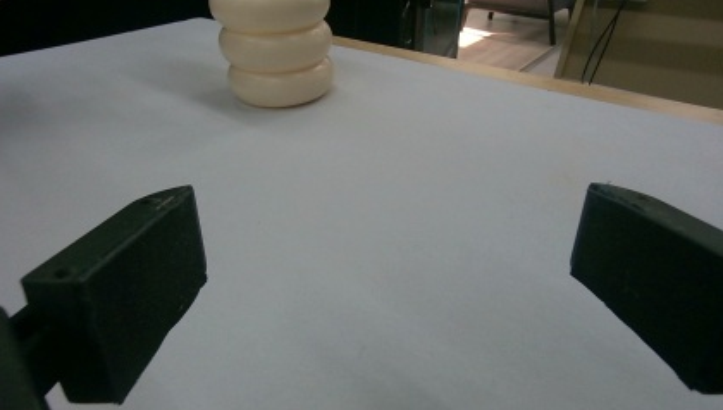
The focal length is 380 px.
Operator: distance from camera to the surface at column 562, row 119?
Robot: 12.5 inches
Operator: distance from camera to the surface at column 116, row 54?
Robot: 19.5 inches
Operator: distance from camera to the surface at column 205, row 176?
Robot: 10.2 inches
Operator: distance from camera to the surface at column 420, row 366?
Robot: 5.8 inches
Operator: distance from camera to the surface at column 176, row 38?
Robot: 21.9 inches
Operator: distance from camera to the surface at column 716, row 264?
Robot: 2.4 inches
